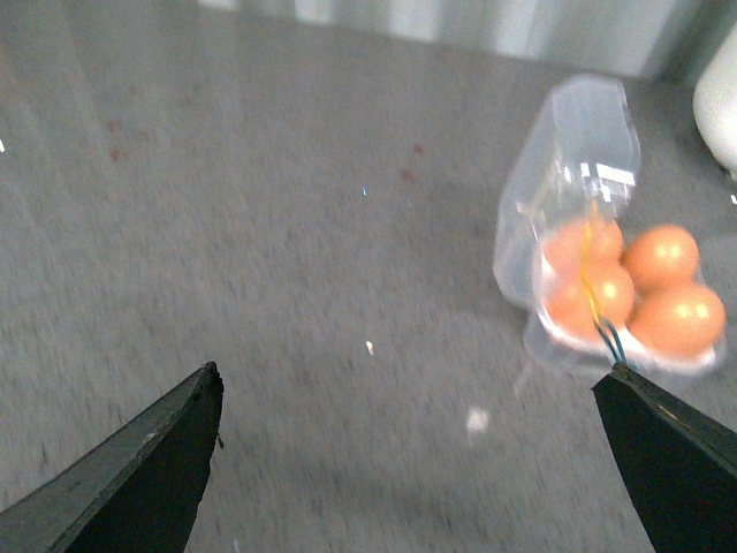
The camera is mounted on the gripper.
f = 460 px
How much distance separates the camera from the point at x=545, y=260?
0.234m.
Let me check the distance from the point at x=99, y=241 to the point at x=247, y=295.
0.122m.
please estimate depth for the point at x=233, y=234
0.336m.
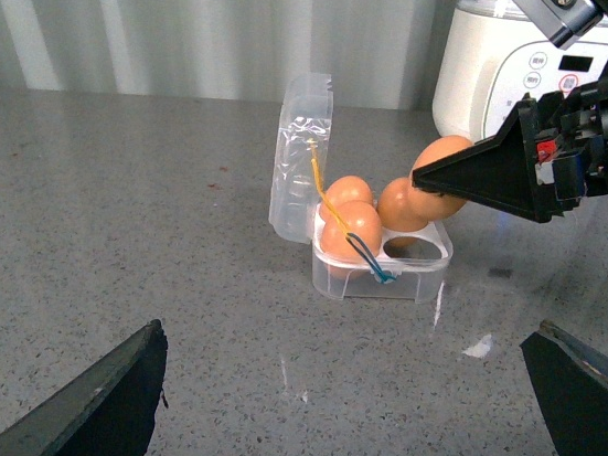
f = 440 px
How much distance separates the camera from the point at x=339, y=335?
0.283m.
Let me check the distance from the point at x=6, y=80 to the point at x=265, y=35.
0.458m.
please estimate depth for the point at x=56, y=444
0.062m.
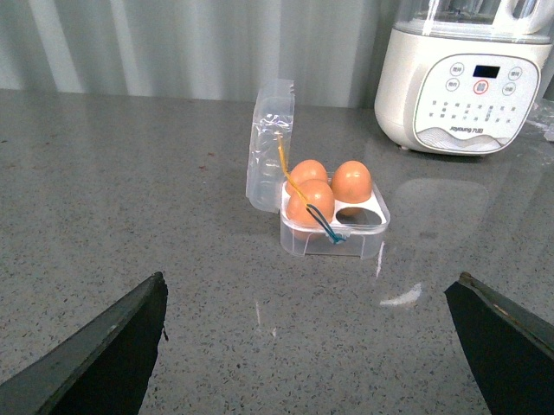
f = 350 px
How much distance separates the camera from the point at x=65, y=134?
0.546m.
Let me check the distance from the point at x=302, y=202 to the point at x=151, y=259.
0.141m.
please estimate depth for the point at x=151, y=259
0.303m.
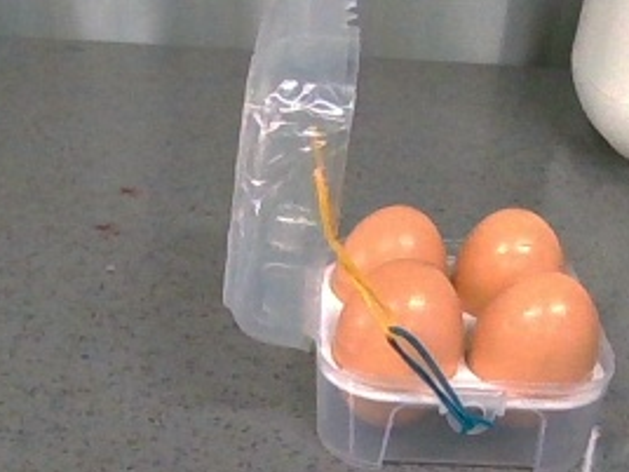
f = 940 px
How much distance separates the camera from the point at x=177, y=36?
0.775m.
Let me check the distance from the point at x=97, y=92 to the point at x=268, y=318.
0.414m.
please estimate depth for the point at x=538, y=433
0.303m.
